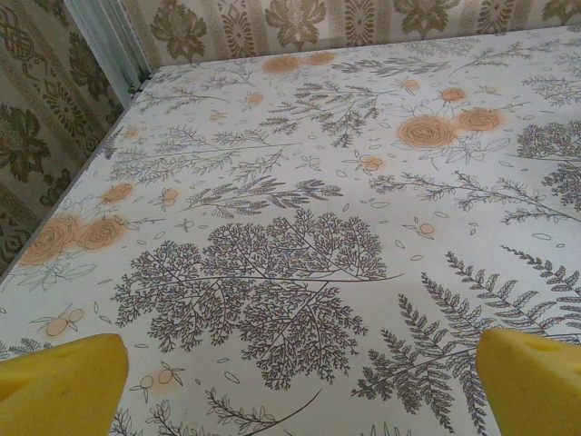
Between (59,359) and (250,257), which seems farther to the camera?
(250,257)

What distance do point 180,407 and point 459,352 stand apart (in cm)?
12.8

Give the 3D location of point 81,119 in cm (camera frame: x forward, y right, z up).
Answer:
(38.5, -23.4, 10.9)

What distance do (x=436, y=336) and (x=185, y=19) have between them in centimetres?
42.6

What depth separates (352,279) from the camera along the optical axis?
0.189 m

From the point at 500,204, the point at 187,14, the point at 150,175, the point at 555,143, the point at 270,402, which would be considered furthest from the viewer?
the point at 187,14

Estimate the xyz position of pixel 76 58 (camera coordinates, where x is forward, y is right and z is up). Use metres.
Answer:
(0.382, -0.237, 0.175)

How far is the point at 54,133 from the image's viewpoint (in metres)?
0.352

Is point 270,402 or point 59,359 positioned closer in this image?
point 59,359

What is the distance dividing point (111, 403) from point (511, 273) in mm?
181

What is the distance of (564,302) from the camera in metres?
0.164

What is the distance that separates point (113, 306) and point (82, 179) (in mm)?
139

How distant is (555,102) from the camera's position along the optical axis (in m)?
0.263

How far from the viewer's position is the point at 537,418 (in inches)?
2.81

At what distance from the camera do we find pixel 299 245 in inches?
8.24

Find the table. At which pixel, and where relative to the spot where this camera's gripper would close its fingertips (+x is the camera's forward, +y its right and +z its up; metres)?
[64, 219], offset (0.164, -0.171, 0.034)

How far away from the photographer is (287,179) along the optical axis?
0.249 meters

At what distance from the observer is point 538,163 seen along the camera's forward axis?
22.4 cm
